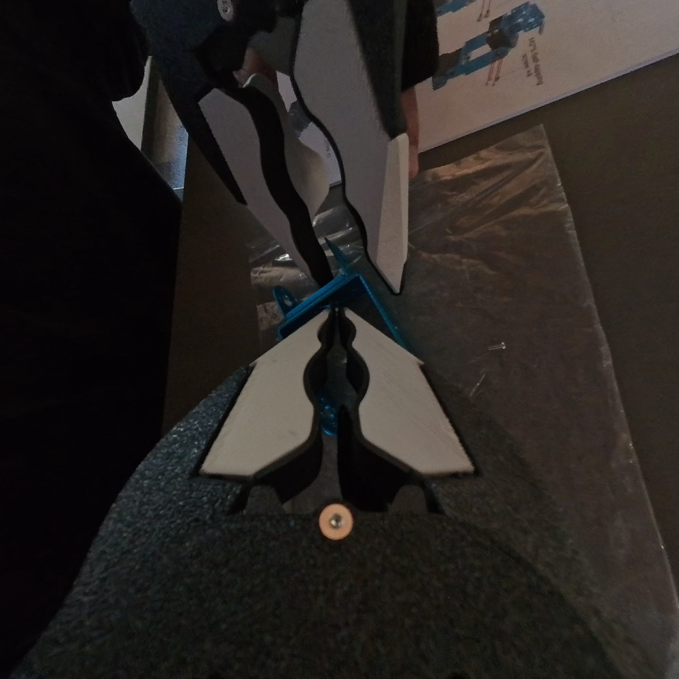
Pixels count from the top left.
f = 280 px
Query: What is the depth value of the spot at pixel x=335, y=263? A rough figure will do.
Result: The spot at pixel x=335, y=263 lies at roughly 7 inches from the camera.
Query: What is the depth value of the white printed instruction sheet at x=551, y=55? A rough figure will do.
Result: The white printed instruction sheet at x=551, y=55 lies at roughly 5 inches from the camera.
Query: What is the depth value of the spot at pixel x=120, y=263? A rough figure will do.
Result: The spot at pixel x=120, y=263 lies at roughly 9 inches from the camera.
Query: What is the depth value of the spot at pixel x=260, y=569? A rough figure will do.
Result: The spot at pixel x=260, y=569 lies at roughly 2 inches from the camera.
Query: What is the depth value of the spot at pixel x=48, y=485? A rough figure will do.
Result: The spot at pixel x=48, y=485 lies at roughly 7 inches from the camera.
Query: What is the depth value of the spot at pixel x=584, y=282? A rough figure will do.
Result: The spot at pixel x=584, y=282 lies at roughly 5 inches from the camera.
